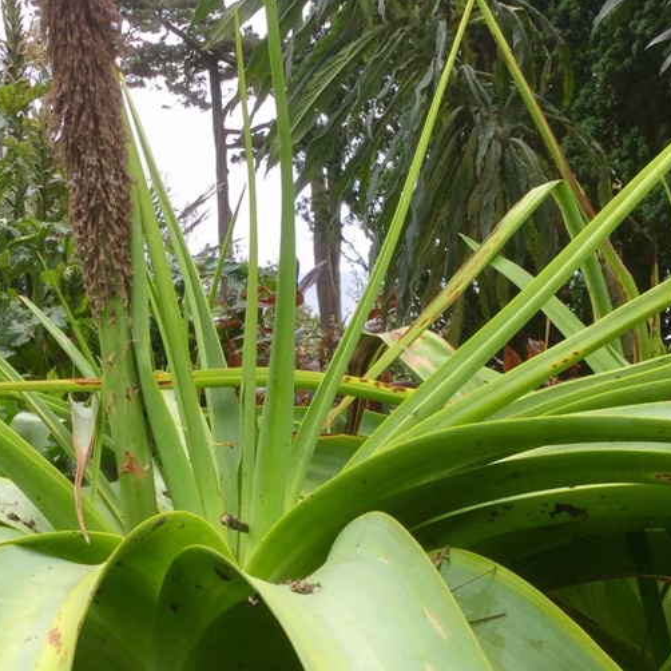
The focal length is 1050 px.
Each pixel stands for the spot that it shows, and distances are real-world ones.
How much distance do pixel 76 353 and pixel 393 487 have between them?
43cm

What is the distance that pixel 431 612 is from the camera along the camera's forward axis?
0.49m

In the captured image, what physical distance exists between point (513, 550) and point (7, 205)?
478 centimetres

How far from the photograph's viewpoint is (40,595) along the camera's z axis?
0.51 metres

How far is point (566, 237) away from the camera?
121 inches

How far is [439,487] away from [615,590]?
0.24 m

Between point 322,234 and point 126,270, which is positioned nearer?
point 126,270

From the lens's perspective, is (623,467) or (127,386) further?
(127,386)

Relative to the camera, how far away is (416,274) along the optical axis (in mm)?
2762

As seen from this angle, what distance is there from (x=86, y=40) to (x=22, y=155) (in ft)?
14.0

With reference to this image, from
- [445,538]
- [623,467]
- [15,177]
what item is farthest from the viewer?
[15,177]

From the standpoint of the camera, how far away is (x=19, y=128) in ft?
16.0

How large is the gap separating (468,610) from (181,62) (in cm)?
1266

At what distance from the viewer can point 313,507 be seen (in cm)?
63

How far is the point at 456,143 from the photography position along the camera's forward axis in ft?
8.75

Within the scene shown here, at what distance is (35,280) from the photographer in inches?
151

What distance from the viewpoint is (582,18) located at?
16.0ft

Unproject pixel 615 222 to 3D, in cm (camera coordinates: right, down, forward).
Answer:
(21, -8, 82)

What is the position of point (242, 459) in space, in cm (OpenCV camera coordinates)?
(-7, 9, 77)

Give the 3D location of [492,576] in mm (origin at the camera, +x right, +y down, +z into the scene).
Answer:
(88, 138, 613)

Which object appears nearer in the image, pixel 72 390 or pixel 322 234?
pixel 72 390

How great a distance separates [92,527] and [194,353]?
1.35 metres

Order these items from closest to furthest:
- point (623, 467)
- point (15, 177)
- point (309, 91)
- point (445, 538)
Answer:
point (623, 467) → point (445, 538) → point (309, 91) → point (15, 177)
